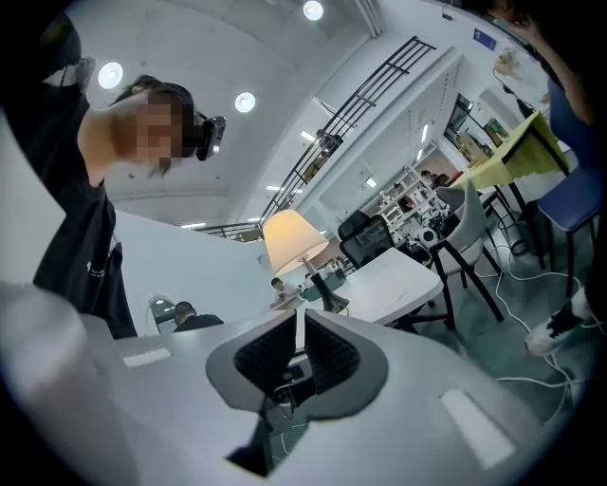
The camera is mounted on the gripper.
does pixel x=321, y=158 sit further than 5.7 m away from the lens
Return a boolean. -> false
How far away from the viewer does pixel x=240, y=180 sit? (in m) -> 5.210 m
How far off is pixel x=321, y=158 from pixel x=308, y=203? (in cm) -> 123.2 cm
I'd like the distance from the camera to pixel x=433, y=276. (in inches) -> 7.8 in
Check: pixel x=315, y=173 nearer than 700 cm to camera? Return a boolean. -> true
